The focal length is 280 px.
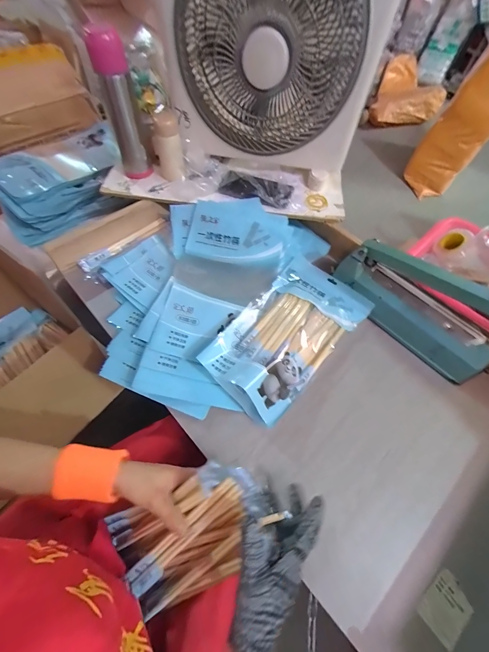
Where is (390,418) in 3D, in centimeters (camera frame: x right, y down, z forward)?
(24.9, 15.8, 47.2)

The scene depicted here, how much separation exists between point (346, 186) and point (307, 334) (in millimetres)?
1789

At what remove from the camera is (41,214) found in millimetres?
703

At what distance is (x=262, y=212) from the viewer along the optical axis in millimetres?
605

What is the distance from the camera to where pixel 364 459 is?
441mm

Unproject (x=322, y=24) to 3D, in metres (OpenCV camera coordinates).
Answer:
(0.129, -0.501, 0.461)

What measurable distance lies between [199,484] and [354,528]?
0.24m

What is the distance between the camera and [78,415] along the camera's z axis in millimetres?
533

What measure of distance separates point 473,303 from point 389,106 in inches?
83.22

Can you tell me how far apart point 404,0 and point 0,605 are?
2.46 metres

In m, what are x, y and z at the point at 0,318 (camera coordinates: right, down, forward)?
(-0.697, -0.021, 0.794)

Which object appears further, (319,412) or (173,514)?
(319,412)

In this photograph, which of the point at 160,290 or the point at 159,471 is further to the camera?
the point at 160,290

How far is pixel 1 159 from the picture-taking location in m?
0.77

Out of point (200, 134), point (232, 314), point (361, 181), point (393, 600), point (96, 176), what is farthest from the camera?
point (361, 181)

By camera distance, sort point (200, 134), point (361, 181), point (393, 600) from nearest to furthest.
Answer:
1. point (393, 600)
2. point (200, 134)
3. point (361, 181)

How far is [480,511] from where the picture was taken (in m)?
0.42

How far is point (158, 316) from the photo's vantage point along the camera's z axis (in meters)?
0.50

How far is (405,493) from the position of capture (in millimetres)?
418

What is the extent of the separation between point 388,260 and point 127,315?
1.619ft

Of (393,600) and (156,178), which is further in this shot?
(156,178)

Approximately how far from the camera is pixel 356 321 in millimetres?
556

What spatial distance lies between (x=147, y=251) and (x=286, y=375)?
0.39 meters
